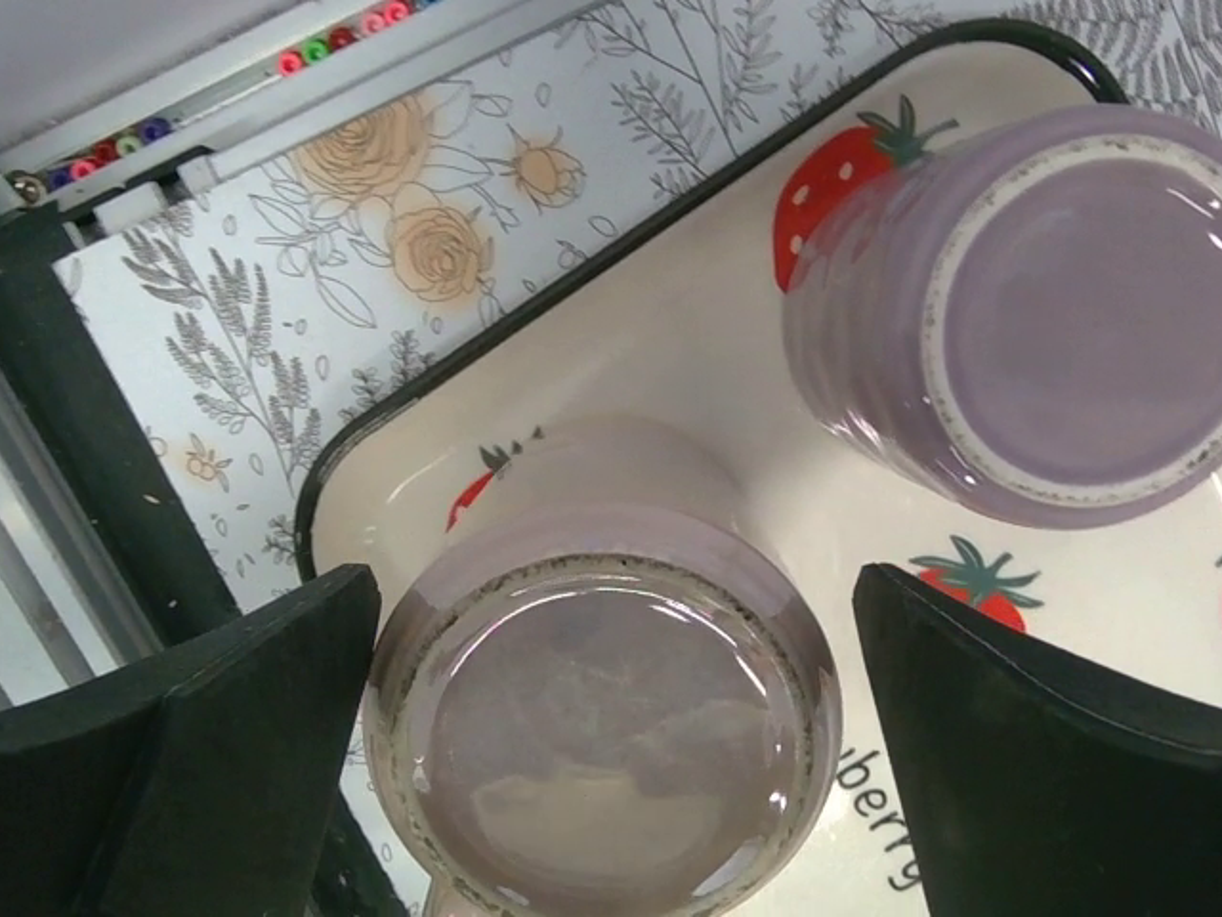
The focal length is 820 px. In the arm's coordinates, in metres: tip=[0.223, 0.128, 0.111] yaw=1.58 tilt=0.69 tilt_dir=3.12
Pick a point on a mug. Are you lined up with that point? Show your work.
Mug: pixel (598, 721)
Spot straight below the gripper: (622, 570)
Error right in the image ~ -0.003 m
Error up in the image ~ -0.013 m
Image right, in the arm's axes = (cos(yaw), sin(yaw)) = (cos(1.58), sin(1.58)) = (-0.009, 1.000)
Image up, in the arm's axes = (-sin(yaw), cos(yaw)) = (-1.000, -0.009)
Move = error right * image right + error up * image up = -0.003 * (-0.009, 1.000) + (-0.013) * (-1.000, -0.009) = (0.013, -0.003) m
Target = tip + move = (0.223, 0.128) + (0.013, -0.003) = (0.236, 0.125) m
Length of the move = sqrt(0.013**2 + (-0.003)**2) = 0.013 m
Lined up (within 0.02 m)? 0.013 < 0.02, so yes
